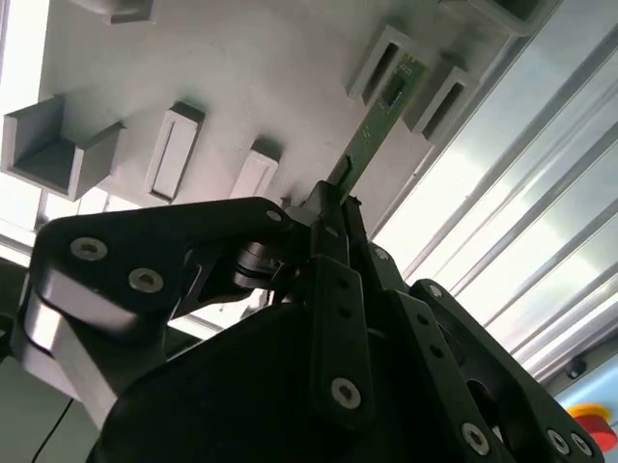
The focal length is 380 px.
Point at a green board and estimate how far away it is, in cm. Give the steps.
Pixel: (398, 92)
Edges: (338, 186), (417, 61)
Size in pixels = √((417 - 338)² + (186 - 61)²) = 148 px
Real size ≈ 5.9 cm
Distance = focal length · real size / size in pixels = 380 · 5.9 / 148 = 15.1 cm
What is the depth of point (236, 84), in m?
0.20
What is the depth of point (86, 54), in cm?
19.5
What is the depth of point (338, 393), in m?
0.07
